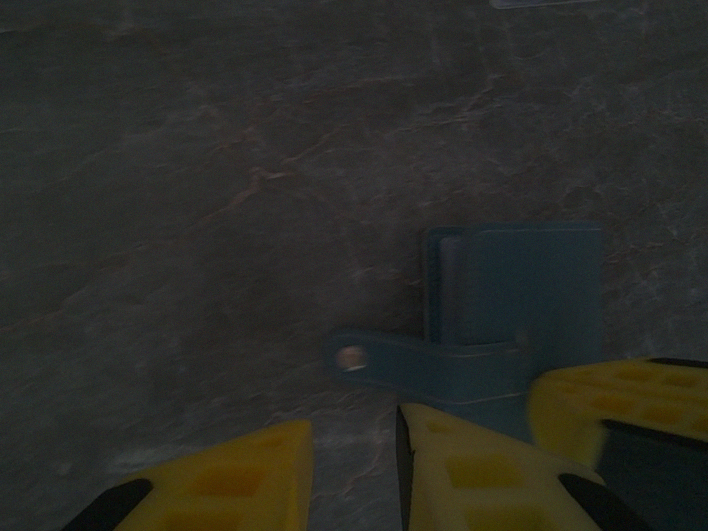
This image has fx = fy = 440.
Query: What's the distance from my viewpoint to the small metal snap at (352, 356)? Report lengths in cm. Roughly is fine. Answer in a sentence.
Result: It's roughly 17 centimetres from the lens.
